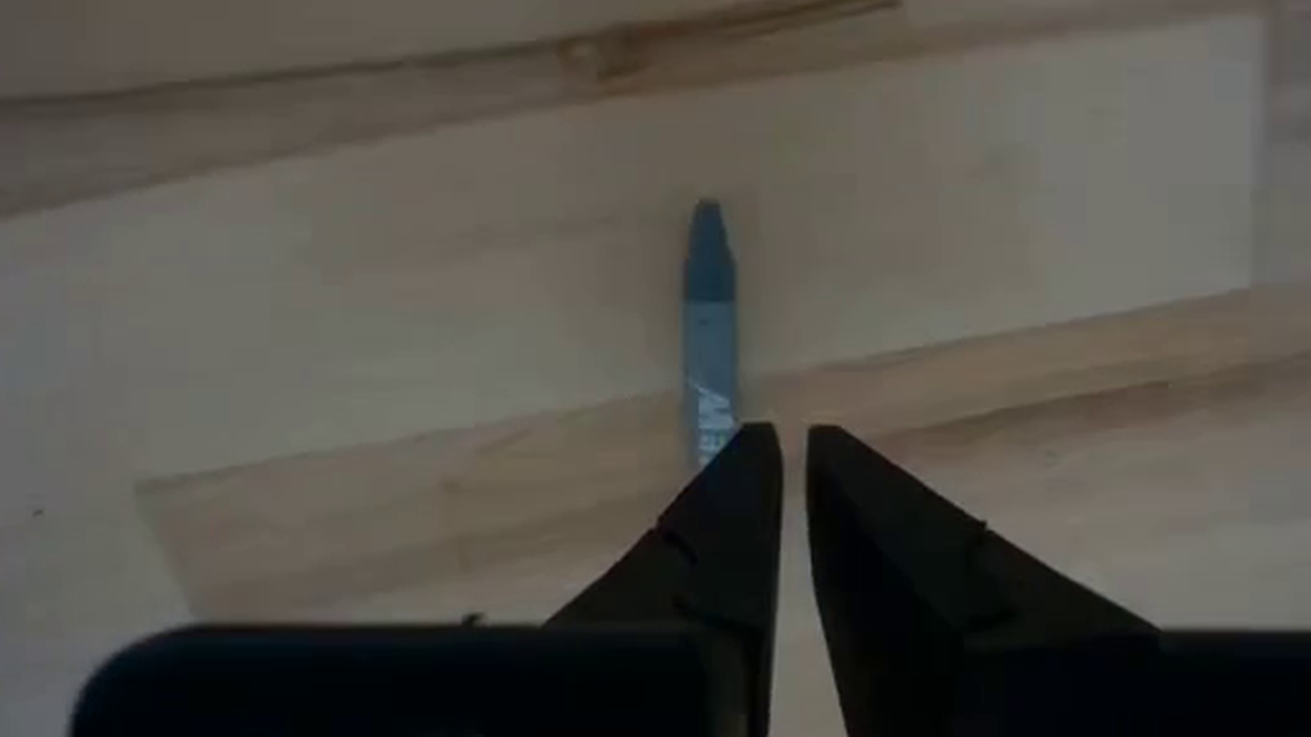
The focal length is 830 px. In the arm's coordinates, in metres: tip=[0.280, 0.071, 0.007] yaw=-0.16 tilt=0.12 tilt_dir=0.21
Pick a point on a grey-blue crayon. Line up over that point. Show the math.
Grey-blue crayon: at (710, 266)
Where the gripper would land: (774, 404)
Gap right in the picture ≈ -0.010 m
Gap up in the picture ≈ 0.024 m
Picture right, in the arm's axes = (cos(yaw), sin(yaw)) = (cos(-0.16), sin(-0.16)) = (0.987, -0.159)
Picture up, in the arm's axes = (-sin(yaw), cos(yaw)) = (0.159, 0.987)
Move = gap right * picture right + gap up * picture up = -0.010 * (0.987, -0.159) + 0.024 * (0.159, 0.987) = (-0.006, 0.025) m
Target = tip + move = (0.280, 0.071) + (-0.006, 0.025) = (0.274, 0.096) m
Length of the move = sqrt((-0.006)^2 + 0.025^2) = 0.026 m
Lined up before the move (within 0.02 m)? 0.026 >= 0.02, so no
